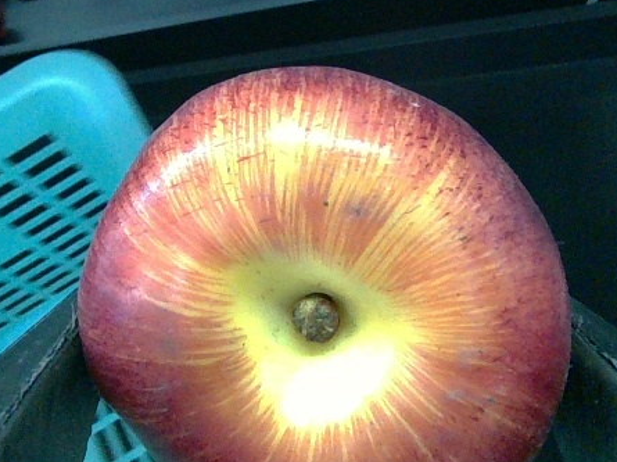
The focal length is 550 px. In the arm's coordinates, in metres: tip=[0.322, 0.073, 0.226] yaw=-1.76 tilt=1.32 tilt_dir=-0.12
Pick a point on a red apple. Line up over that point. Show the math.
Red apple: pixel (320, 294)
Spot straight below the gripper: (314, 298)
Gap right in the picture ≈ 0.004 m
Gap up in the picture ≈ -0.012 m
Picture right, in the arm's axes = (cos(yaw), sin(yaw)) = (cos(-1.76), sin(-1.76)) = (-0.188, -0.982)
Picture up, in the arm's axes = (-sin(yaw), cos(yaw)) = (0.982, -0.188)
Move = gap right · picture right + gap up · picture up = 0.004 · (-0.188, -0.982) + (-0.012) · (0.982, -0.188) = (-0.013, -0.002) m
Goal = tip + move = (0.322, 0.073) + (-0.013, -0.002) = (0.309, 0.071) m
Distance to move = √((-0.013)² + (-0.002)²) = 0.013 m
Lined up before the move (within 0.02 m)? 0.013 < 0.02, so yes
